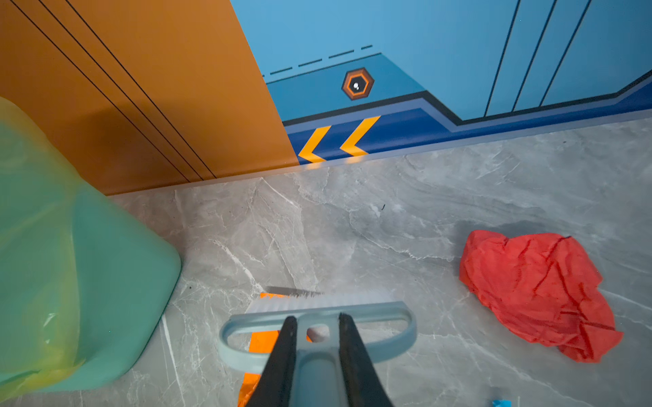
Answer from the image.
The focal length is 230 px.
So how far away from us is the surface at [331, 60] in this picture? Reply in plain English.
In this image, the depth of the surface at [331, 60] is roughly 32.0 centimetres.

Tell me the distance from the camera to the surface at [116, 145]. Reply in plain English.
The estimated depth of the surface at [116, 145] from the camera is 47.0 centimetres.

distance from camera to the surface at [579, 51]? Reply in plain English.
The surface at [579, 51] appears at a camera distance of 29.0 centimetres.

